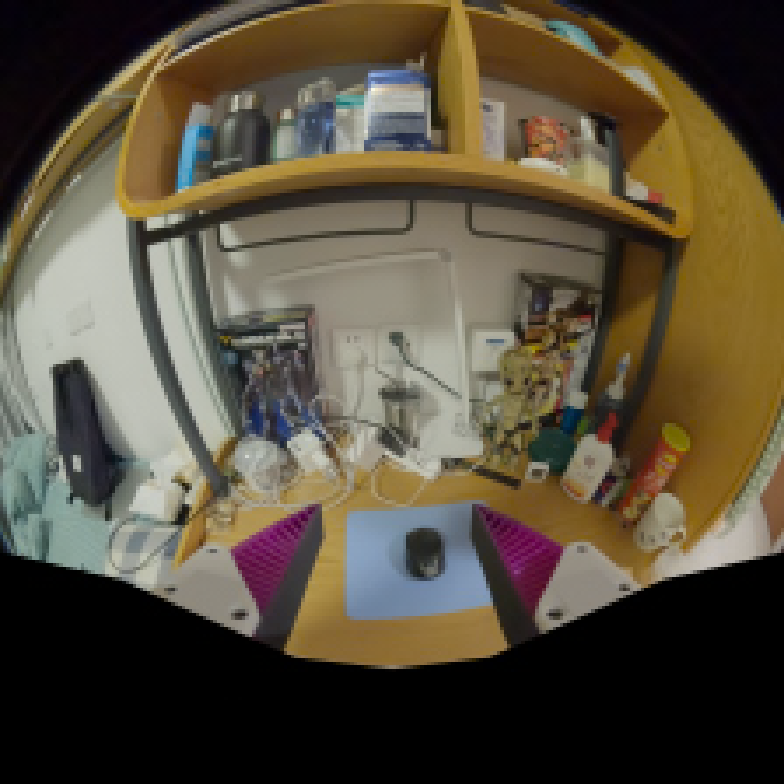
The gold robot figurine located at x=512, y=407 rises 23cm from the table.
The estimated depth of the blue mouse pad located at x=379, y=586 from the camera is 41cm.
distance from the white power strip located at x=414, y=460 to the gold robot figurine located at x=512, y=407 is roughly 23cm
